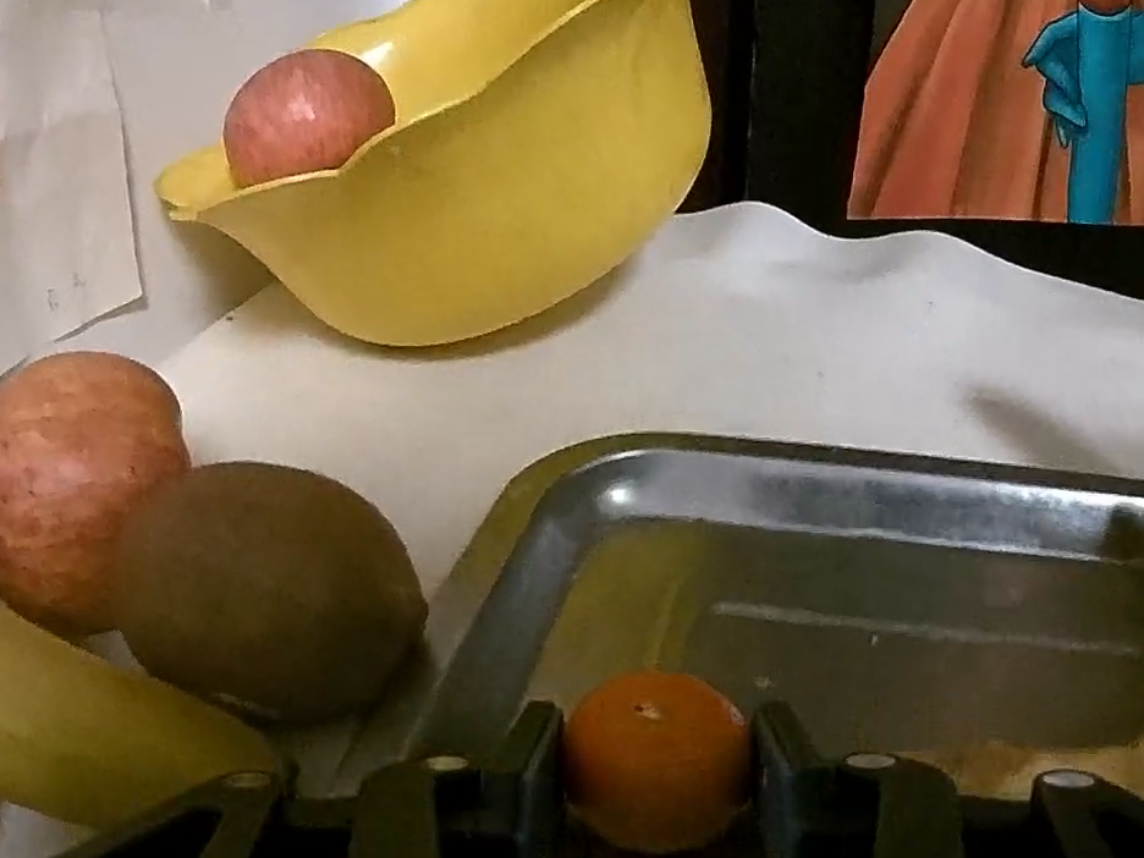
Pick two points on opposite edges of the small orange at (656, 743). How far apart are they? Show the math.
Actual span ≈ 2.9 cm
Endpoints: (656, 671), (656, 853)
Apparent span = 853 - 671 = 182 px
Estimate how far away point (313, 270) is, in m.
0.265
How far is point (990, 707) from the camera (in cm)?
18.1
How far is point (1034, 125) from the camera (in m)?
0.708
